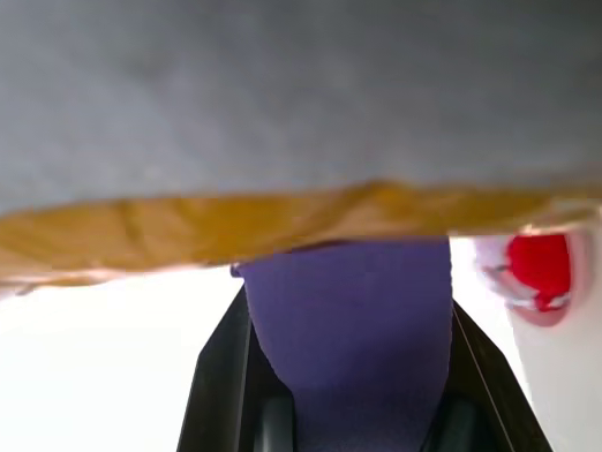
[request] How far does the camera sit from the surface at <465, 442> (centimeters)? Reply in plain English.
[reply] The surface at <465, 442> has a depth from the camera of 6.2 cm.
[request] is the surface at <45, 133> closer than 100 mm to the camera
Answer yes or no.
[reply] Yes.
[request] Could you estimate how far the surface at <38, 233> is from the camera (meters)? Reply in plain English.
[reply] Looking through the camera, the surface at <38, 233> is about 0.063 m away.
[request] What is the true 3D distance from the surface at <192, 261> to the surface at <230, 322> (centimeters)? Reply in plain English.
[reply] Straight-line distance, the surface at <192, 261> to the surface at <230, 322>: 1.1 cm.
